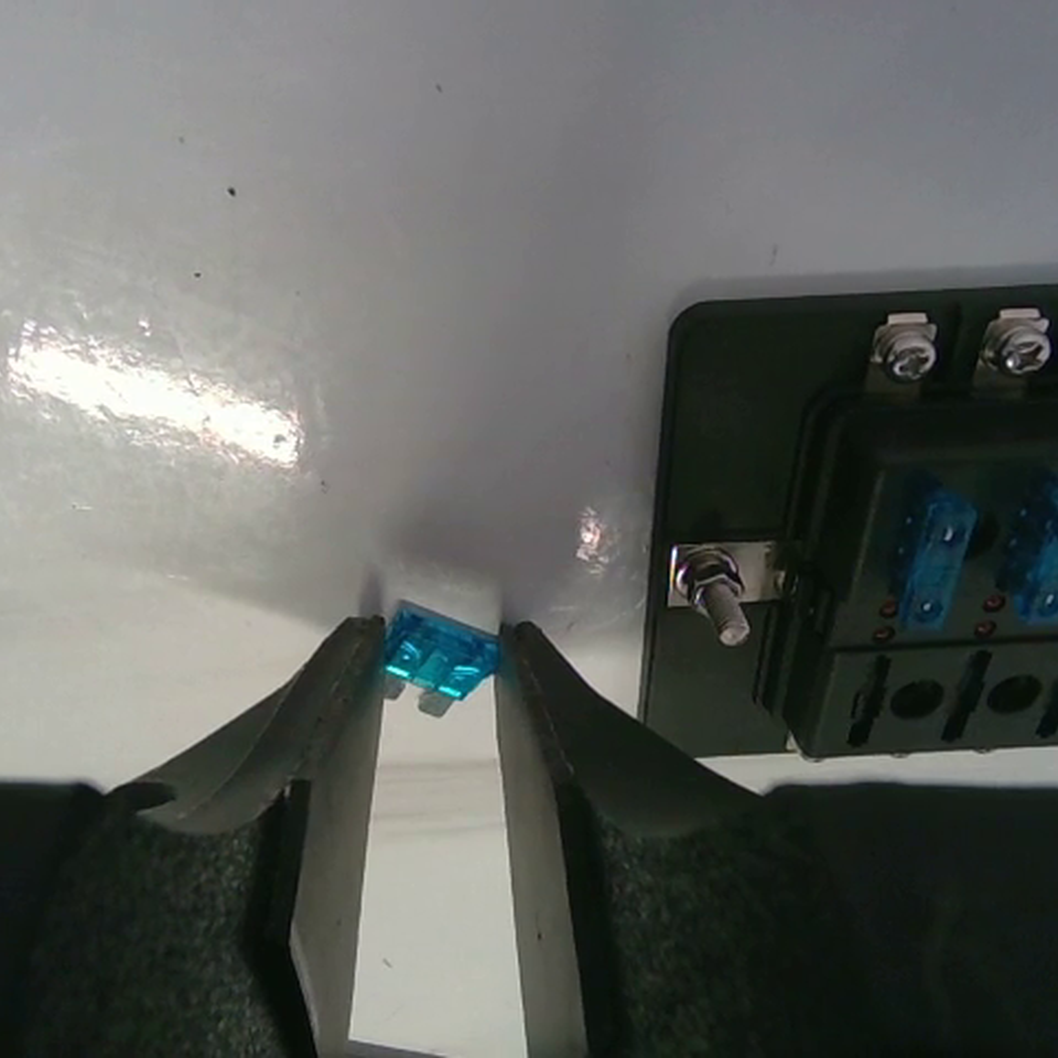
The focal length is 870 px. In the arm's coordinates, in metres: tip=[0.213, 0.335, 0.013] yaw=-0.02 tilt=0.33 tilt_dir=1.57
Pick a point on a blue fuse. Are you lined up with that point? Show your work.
Blue fuse: at (441, 655)
Going straight down, the gripper lands at: (422, 639)
Gap right in the picture ~ 0.003 m
Gap up in the picture ~ -0.001 m
Picture right, in the arm's axes = (cos(yaw), sin(yaw)) = (cos(-0.02), sin(-0.02)) = (1.000, -0.020)
Picture up, in the arm's axes = (-sin(yaw), cos(yaw)) = (0.020, 1.000)
Move = gap right * picture right + gap up * picture up = 0.003 * (1.000, -0.020) + (-0.001) * (0.020, 1.000) = (0.003, -0.001) m
Target = tip + move = (0.213, 0.335) + (0.003, -0.001) = (0.216, 0.334) m
Distance to move = sqrt(0.003**2 + (-0.001)**2) = 0.003 m
Lined up (within 0.02 m)? 0.003 < 0.02, so yes
